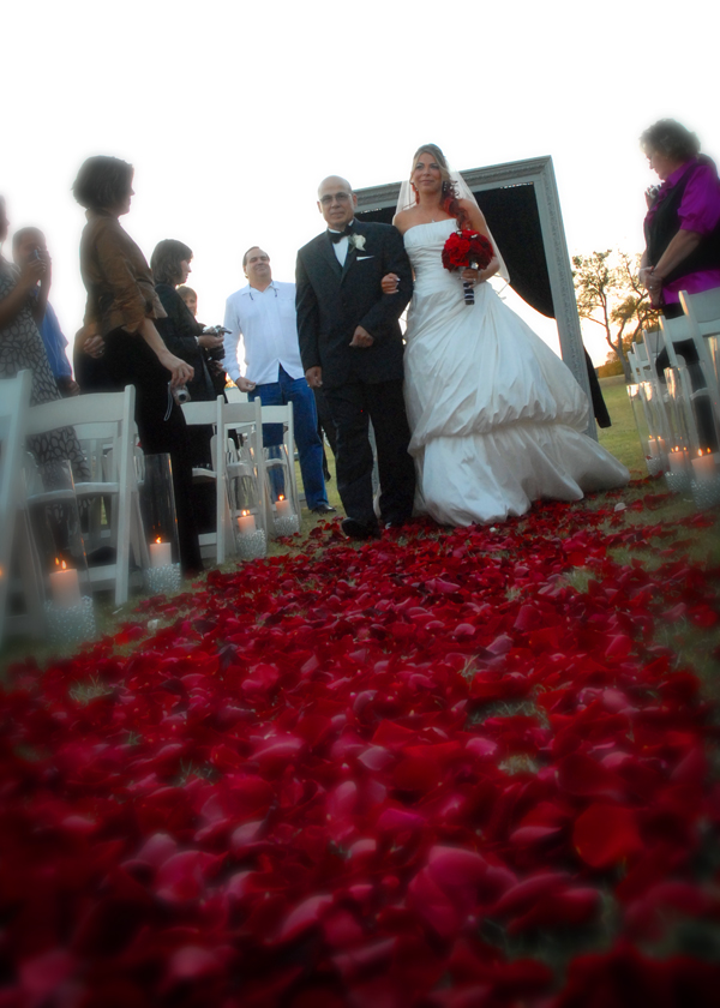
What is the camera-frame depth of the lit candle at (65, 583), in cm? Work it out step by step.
Opposite edges: (60, 560), (68, 606)
True size across the view ≈ 17.8 cm
Size in the image = √((68 - 60)² + (606 - 560)²) = 47 px
Focal length ≈ 880 px
Distance = focal length × true size / size in the image = 880 × 17.8 / 47 = 333.3 cm
